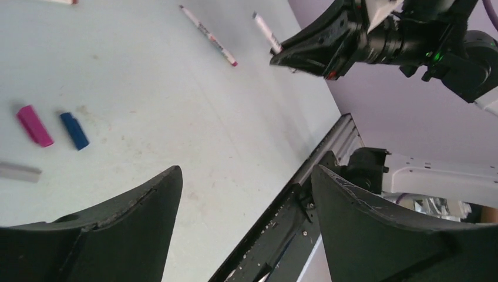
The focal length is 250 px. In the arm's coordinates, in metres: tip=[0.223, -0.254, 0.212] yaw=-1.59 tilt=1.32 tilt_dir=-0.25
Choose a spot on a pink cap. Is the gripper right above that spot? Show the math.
Pink cap: at (26, 114)
Spot straight below the gripper: (127, 201)
Gap right in the image: about -0.108 m
Gap up in the image: about 0.072 m
Image right, in the arm's axes = (cos(yaw), sin(yaw)) = (cos(-1.59), sin(-1.59)) = (-0.019, -1.000)
Image up, in the arm's axes = (-sin(yaw), cos(yaw)) = (1.000, -0.019)
Move = gap right * image right + gap up * image up = -0.108 * (-0.019, -1.000) + 0.072 * (1.000, -0.019) = (0.074, 0.107) m
New position = tip + move = (0.223, -0.254) + (0.074, 0.107) = (0.297, -0.147) m
Length of the move = sqrt(0.074^2 + 0.107^2) = 0.130 m
Lined up (within 0.02 m)? 0.130 >= 0.02, so no
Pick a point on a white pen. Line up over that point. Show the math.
White pen: at (201, 27)
Spot straight below the gripper: (127, 201)
Gap right in the image: about 0.070 m
Gap up in the image: about 0.293 m
Image right, in the arm's axes = (cos(yaw), sin(yaw)) = (cos(-1.59), sin(-1.59)) = (-0.019, -1.000)
Image up, in the arm's axes = (-sin(yaw), cos(yaw)) = (1.000, -0.019)
Move = gap right * image right + gap up * image up = 0.070 * (-0.019, -1.000) + 0.293 * (1.000, -0.019) = (0.292, -0.076) m
New position = tip + move = (0.223, -0.254) + (0.292, -0.076) = (0.515, -0.330) m
Length of the move = sqrt(0.292^2 + (-0.076)^2) = 0.302 m
Lined up before the move (within 0.02 m)? 0.302 >= 0.02, so no
